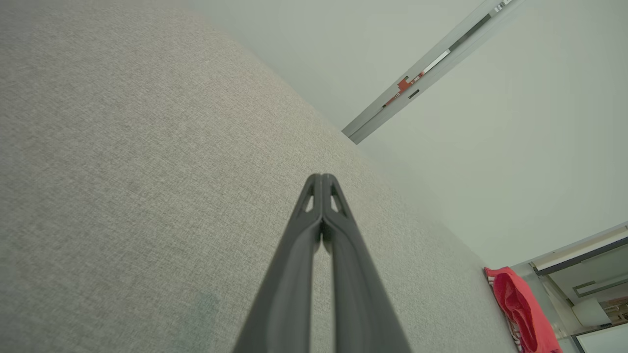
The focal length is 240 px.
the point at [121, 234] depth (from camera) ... 14.6 centimeters
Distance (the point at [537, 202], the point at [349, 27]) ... 91.4 centimeters
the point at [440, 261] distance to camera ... 41.1 centimeters
